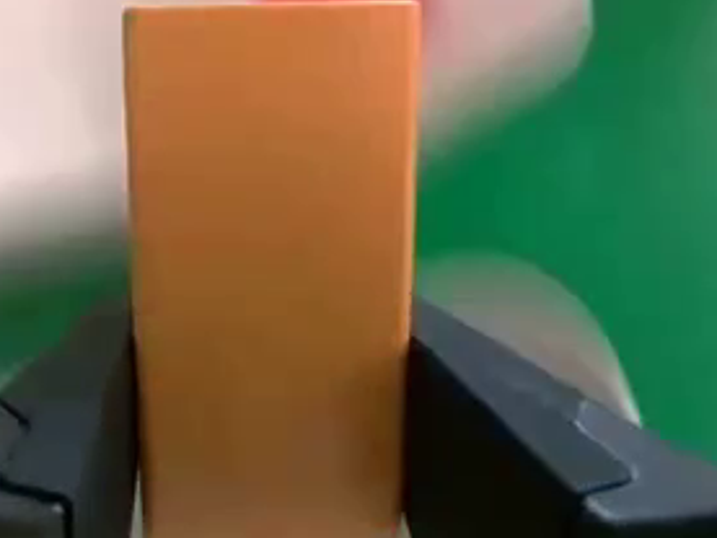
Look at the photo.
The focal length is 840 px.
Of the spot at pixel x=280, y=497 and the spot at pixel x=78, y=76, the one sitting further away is the spot at pixel x=78, y=76.
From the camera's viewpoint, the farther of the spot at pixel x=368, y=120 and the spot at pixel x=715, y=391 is the spot at pixel x=715, y=391.
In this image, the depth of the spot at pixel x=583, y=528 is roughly 6.6 centimeters.
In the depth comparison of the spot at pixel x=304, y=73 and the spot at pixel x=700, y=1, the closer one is the spot at pixel x=304, y=73.
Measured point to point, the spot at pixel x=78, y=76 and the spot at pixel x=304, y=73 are 15.2 centimeters apart.
